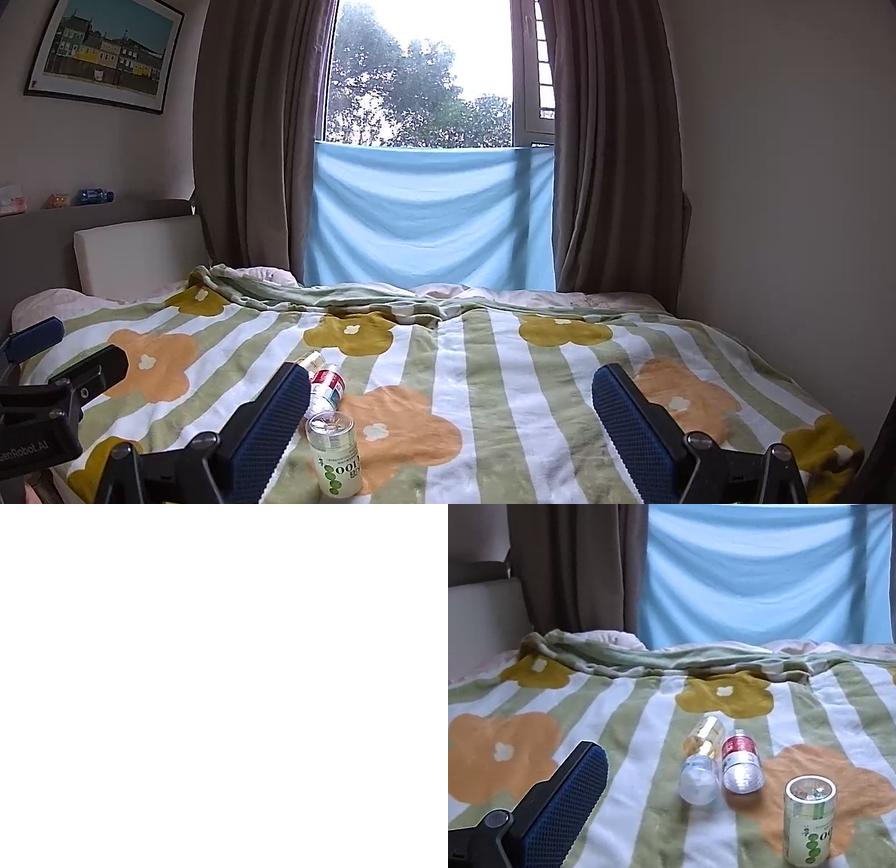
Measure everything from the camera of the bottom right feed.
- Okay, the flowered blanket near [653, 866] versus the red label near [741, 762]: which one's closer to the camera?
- The flowered blanket
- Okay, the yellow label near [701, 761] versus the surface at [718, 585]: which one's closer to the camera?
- The yellow label near [701, 761]
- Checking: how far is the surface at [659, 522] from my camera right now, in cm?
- 124.2 cm
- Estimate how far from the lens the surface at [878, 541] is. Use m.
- 1.187 m
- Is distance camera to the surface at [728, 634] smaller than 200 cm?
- Yes
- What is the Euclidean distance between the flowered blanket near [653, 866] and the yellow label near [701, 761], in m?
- 0.202 m
